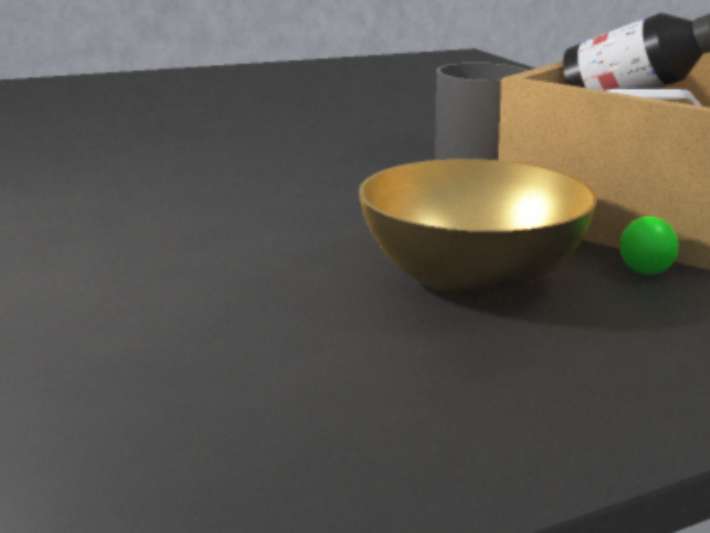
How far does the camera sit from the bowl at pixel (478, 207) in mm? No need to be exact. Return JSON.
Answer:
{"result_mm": 797}
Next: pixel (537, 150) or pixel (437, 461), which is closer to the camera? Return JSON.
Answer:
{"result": "pixel (437, 461)"}
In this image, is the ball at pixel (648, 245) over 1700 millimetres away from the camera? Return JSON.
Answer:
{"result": false}
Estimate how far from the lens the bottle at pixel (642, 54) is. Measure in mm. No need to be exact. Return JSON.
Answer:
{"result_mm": 817}
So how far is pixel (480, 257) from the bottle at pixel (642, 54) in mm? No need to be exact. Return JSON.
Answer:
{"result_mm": 278}
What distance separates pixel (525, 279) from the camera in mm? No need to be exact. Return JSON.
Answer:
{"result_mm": 682}
